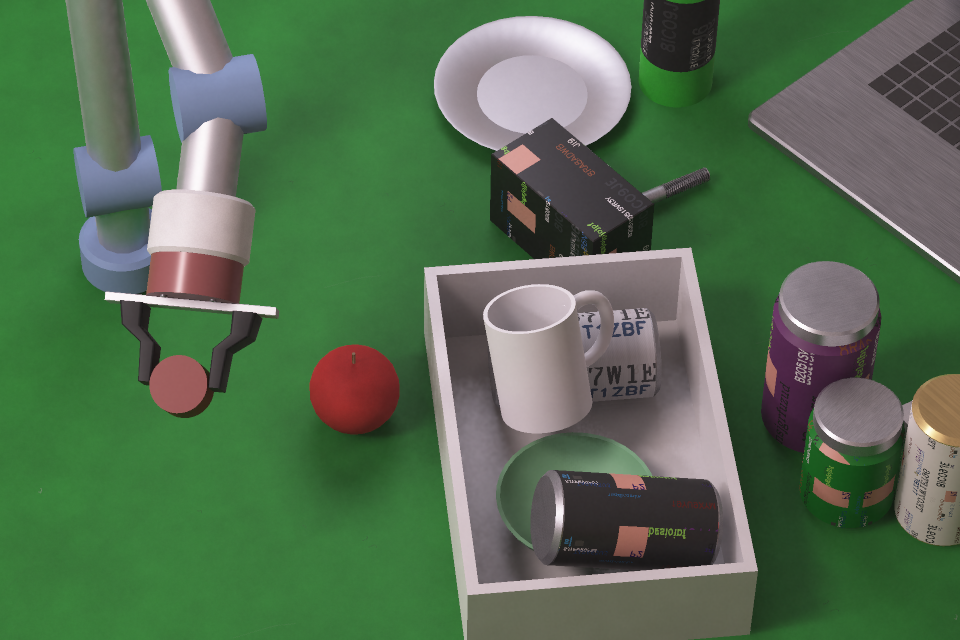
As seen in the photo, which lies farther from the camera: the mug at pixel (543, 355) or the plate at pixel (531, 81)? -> The plate
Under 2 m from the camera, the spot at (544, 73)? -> Nope
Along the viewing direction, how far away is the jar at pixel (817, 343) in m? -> 2.28 m
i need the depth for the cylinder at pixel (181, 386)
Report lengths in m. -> 2.16 m
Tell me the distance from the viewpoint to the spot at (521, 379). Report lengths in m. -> 2.27 m
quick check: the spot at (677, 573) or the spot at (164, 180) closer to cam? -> The spot at (677, 573)
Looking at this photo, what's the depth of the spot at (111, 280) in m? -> 2.45 m
